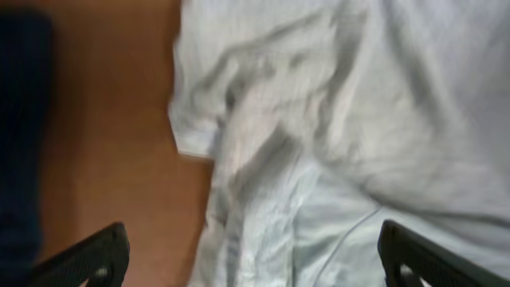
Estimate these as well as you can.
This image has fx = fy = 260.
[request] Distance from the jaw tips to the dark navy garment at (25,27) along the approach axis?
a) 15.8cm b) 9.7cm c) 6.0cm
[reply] a
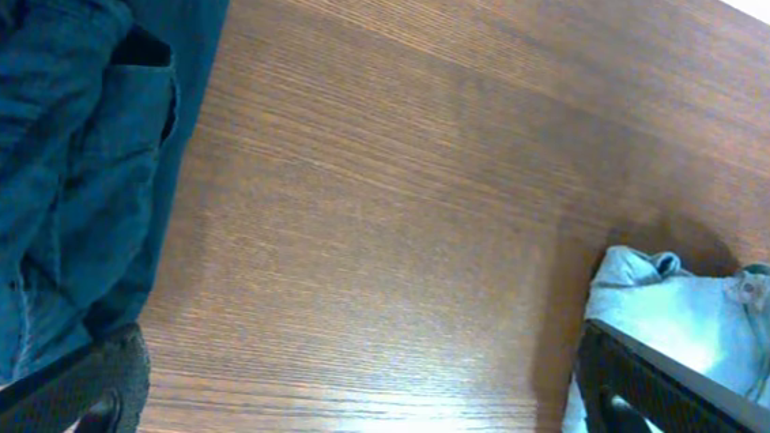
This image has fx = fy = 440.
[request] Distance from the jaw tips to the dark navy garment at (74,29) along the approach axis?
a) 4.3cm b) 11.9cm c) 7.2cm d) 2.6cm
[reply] b
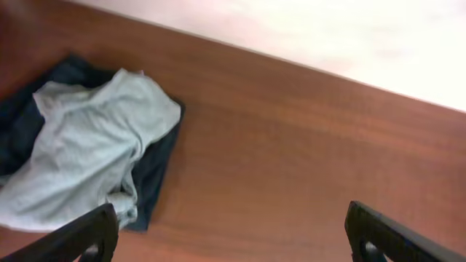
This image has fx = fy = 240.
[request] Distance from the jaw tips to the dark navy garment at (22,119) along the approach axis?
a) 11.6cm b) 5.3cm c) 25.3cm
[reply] c
